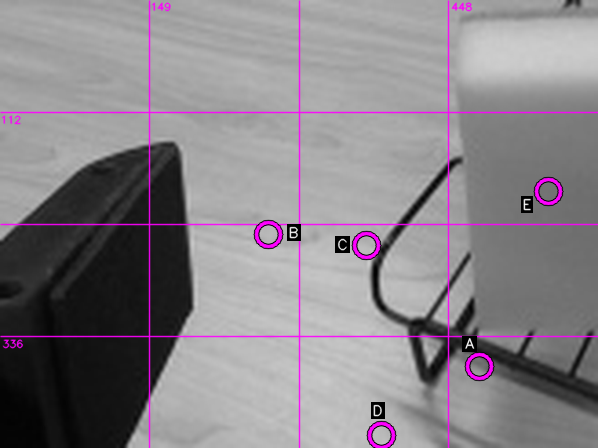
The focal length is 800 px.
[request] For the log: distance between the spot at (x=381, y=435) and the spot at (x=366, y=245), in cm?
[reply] 9.2 cm.
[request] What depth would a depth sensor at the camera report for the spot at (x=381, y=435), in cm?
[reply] 29.3 cm.
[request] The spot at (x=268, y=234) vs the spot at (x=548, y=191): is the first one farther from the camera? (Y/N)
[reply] Y.
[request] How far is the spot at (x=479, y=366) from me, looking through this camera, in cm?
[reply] 30.1 cm.
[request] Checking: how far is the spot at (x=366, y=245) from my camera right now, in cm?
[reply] 35.5 cm.
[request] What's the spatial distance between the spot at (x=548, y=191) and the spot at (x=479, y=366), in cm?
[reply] 10.7 cm.
